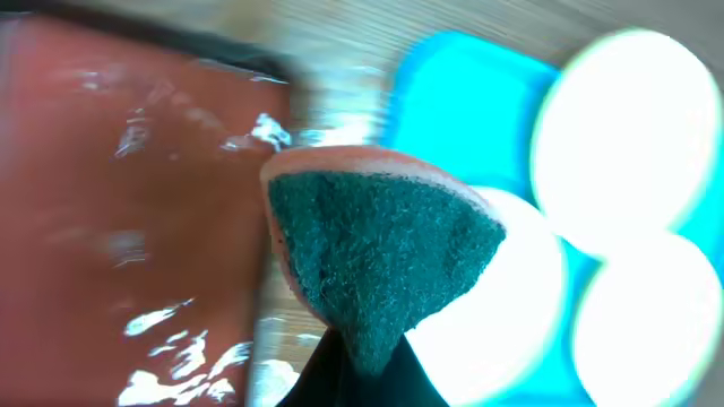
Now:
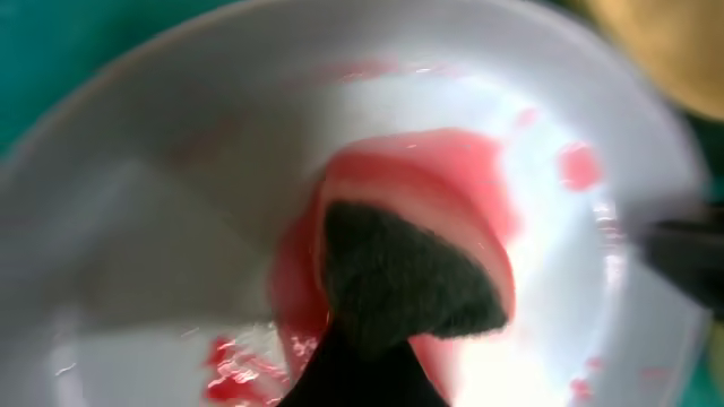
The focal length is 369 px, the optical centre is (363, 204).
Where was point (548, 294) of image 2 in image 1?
[504, 289]
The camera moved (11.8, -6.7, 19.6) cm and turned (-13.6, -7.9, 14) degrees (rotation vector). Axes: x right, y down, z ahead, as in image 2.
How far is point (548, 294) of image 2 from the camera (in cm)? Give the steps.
Match in image 1: (504, 289)
Lens distortion: small
Without the rotation = (504, 289) rotated by (13.6, 7.9, -14) degrees = (570, 159)
Parallax in y = 159 - 294 = -135 px
Pixels from centre = 159 - 204 = -45 px
Depth = (focal length * move down - pixels from centre * move ahead) / parallax = (369 * (-6.7) - (-45) * 19.6) / (-135) = (-2472.3 - (-882)) / (-135) = -1590.3 / (-135) = 11.8 cm
